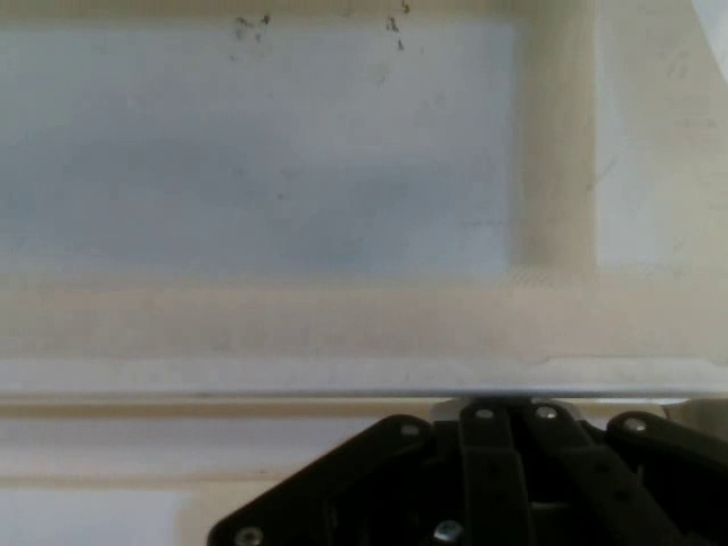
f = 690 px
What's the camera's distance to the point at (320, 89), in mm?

Around 333 millimeters

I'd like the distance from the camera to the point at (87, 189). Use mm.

Around 325 millimeters

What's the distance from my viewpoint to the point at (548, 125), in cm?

Around 32.3 centimeters

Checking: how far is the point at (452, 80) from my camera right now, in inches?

Around 13.1 inches

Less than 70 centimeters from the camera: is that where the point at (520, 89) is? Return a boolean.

True

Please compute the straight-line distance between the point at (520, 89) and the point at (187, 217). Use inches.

Around 6.6 inches

